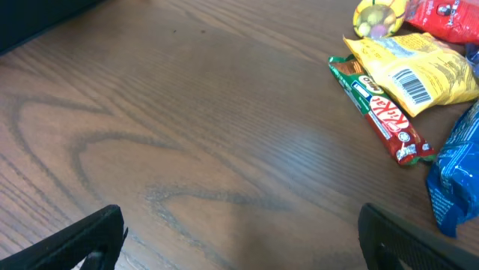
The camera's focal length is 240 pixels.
Input: Let me know the depth of the blue packet near (x=453, y=176). Answer in a sentence.
Output: That's 17.1 centimeters.
Input: how much up/down does the arm need to go, in the gripper's frame, to face the yellow packet near (x=421, y=71) straight on
Answer in a sentence.
Output: I'd say 3.1 centimeters up.
Input: What's the approach-axis offset to the yellow packet near (x=421, y=71) from the fingertips? Tell me briefly.
Output: Estimated 15.7 centimeters.
Input: what sideways move puts the gripper in line with the yellow packet near (x=421, y=71)? Reply in plain English.
Output: Roughly 17.1 centimeters to the right for the yellow packet near (x=421, y=71).
Input: Does the end effector need a leftward or rightward shift to align with the blue packet near (x=453, y=176)? Tell me briefly.
Output: Right, as far as I can tell.
